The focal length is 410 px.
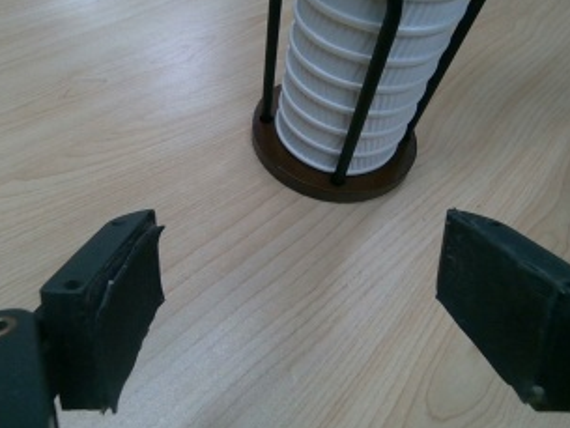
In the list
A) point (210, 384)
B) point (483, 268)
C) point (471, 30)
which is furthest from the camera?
point (471, 30)

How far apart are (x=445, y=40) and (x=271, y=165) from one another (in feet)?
0.362

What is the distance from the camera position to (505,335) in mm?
78

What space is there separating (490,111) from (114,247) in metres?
0.320

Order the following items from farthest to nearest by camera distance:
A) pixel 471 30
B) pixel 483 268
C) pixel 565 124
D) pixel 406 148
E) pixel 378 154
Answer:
pixel 471 30
pixel 565 124
pixel 406 148
pixel 378 154
pixel 483 268

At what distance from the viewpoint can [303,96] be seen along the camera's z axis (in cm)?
21.3

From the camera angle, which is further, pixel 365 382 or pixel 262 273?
pixel 262 273

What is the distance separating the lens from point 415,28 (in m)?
0.171

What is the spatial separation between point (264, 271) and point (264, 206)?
42mm

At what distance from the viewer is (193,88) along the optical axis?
28.6 centimetres

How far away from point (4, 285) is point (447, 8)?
0.772ft

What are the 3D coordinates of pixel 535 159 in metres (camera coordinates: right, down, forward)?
(0.174, -0.038, 0.293)

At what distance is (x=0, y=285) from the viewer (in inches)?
7.29

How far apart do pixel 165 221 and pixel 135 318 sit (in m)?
0.143

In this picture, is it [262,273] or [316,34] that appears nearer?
[316,34]

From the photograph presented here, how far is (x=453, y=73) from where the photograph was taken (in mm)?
342

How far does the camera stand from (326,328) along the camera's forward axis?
0.199 m

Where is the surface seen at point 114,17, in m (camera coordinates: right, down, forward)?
(-0.141, -0.163, 0.325)

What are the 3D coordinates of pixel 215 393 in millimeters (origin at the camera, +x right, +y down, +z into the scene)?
(-30, 78, 174)

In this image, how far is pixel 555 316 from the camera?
67 mm

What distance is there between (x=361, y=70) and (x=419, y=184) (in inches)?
4.06

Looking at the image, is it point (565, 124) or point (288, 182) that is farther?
point (565, 124)

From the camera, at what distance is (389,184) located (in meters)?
0.246
